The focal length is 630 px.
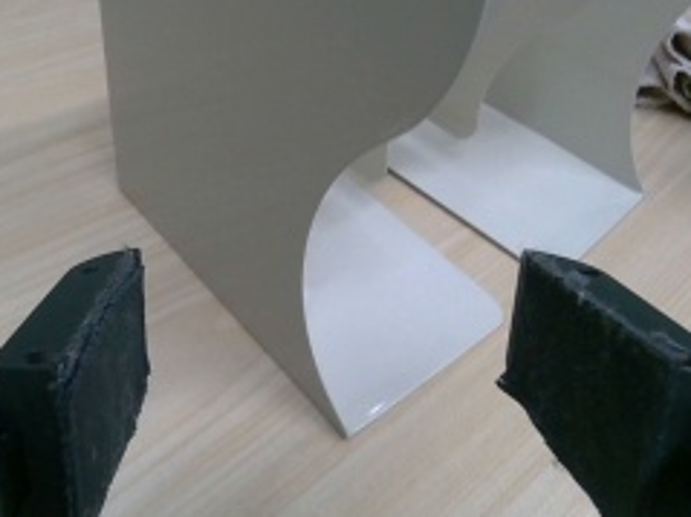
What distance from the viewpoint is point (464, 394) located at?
0.212 meters

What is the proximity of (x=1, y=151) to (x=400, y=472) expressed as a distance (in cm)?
20.5

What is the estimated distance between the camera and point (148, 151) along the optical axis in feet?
0.690

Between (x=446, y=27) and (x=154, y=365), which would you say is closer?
(x=446, y=27)

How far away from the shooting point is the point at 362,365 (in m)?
0.212

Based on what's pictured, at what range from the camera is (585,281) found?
3.59 inches

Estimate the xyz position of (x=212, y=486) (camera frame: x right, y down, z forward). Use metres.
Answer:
(-0.037, 0.064, 0.173)

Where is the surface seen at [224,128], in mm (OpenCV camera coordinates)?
(-33, -35, 167)

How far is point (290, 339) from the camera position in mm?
189

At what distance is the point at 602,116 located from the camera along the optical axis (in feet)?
0.999

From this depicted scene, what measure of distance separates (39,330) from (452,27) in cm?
7.8

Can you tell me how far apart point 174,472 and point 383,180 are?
159mm

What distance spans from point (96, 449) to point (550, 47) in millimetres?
291

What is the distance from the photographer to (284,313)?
0.607ft

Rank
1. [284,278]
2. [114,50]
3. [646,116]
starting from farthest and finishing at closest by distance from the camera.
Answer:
[646,116]
[114,50]
[284,278]

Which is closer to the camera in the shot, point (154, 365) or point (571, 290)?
point (571, 290)

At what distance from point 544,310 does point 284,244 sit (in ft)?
0.286

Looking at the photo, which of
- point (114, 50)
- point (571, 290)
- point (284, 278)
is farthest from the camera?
point (114, 50)

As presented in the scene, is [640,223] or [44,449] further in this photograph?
[640,223]

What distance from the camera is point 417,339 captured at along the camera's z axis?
8.81 inches

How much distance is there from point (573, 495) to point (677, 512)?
127 mm

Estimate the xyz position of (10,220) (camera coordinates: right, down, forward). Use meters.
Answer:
(-0.128, -0.014, 0.226)

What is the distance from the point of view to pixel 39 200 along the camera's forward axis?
23.6 cm
